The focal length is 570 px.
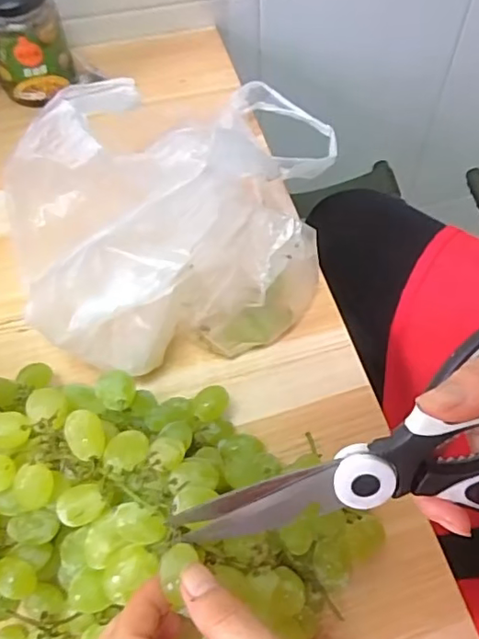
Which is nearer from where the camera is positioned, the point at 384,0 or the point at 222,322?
the point at 222,322

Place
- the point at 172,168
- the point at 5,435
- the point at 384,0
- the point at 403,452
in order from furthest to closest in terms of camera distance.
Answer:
the point at 384,0 → the point at 172,168 → the point at 5,435 → the point at 403,452

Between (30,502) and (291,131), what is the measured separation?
41.2cm

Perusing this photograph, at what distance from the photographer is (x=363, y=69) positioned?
2.297ft

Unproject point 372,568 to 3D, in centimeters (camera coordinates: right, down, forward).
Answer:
(8.2, 15.2, 33.5)

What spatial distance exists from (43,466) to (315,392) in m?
0.191

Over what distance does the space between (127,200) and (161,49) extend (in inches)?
12.13

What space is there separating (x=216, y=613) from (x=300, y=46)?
1.991ft

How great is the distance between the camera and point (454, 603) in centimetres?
32.0

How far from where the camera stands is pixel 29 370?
381 millimetres

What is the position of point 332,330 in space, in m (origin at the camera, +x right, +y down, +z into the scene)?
(0.070, 0.009, 0.422)

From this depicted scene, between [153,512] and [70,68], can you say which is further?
[70,68]

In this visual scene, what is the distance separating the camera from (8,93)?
0.559 m

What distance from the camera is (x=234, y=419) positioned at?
0.388 meters

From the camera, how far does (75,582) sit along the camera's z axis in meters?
0.267

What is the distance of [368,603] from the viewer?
326 mm

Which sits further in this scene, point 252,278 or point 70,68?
point 70,68

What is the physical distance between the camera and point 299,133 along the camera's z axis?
0.557m

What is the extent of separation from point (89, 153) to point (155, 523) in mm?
185

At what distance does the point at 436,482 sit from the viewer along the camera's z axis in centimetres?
21.8

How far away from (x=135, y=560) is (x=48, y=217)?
0.209 metres

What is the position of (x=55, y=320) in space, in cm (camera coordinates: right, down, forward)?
(-11.0, 0.1, 35.8)

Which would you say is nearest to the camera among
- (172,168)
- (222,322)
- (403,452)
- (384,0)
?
(403,452)
